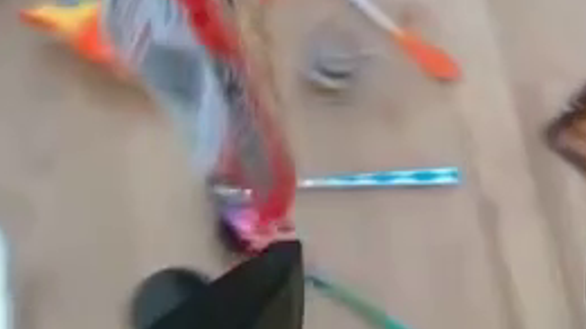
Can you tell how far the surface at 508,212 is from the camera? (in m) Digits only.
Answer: 0.514
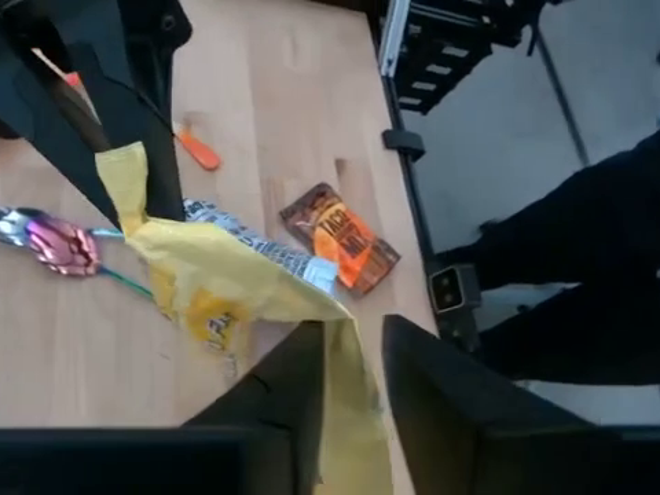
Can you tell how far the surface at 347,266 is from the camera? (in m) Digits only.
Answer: 0.460
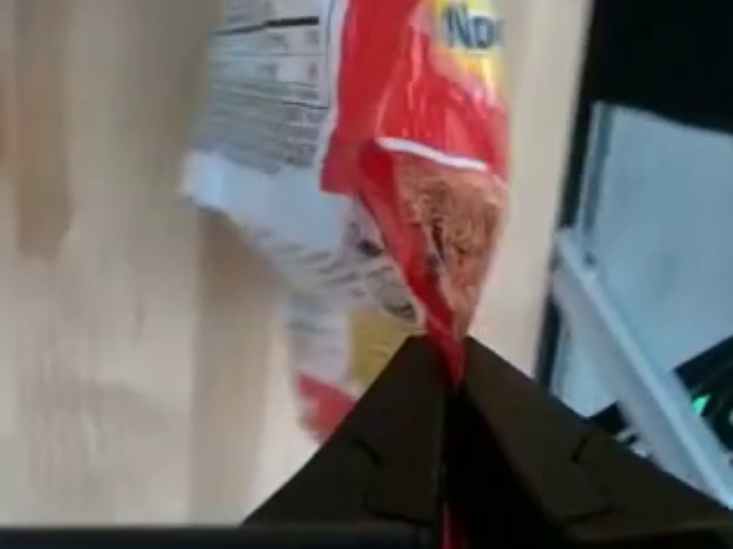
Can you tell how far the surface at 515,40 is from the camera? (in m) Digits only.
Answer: 0.287
